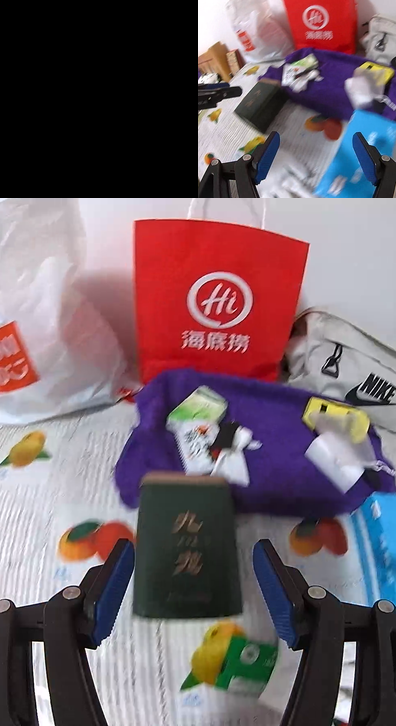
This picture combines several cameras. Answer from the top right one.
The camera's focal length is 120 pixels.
straight-line distance the blue box located at (x=346, y=164) to the red paper bag located at (x=319, y=16) (millimeters): 385
additional distance the purple cloth located at (x=329, y=94) beyond the blue box located at (x=346, y=164) (millimeters): 157
sensor-to-red paper bag located at (x=319, y=16) distance (millimeters): 303
depth reading for the point at (x=375, y=117) (millimeters): 166
the dark green box located at (x=259, y=104) depth estimate (millimeters): 253
proximity winner the point at (x=361, y=113) vs the point at (x=339, y=16): point at (x=361, y=113)
the point at (x=381, y=17) depth estimate (millimeters): 232
the point at (x=357, y=95) depth (from camera) (millimeters): 235
